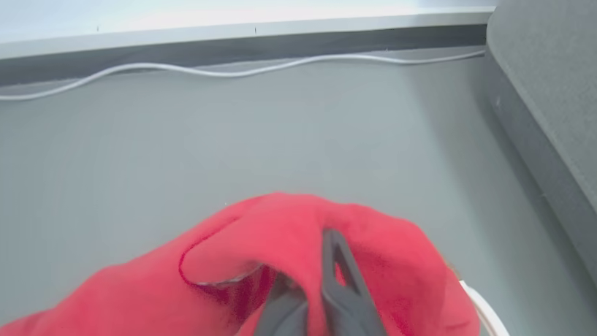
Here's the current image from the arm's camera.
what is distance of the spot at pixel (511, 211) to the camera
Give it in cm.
48.3 cm
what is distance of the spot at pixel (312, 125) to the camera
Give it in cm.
55.1 cm
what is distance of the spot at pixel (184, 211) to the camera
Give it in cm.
46.0 cm
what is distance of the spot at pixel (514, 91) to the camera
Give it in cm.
45.6 cm
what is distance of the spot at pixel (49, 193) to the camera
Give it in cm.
46.9 cm
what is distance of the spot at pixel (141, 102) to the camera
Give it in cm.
55.7 cm
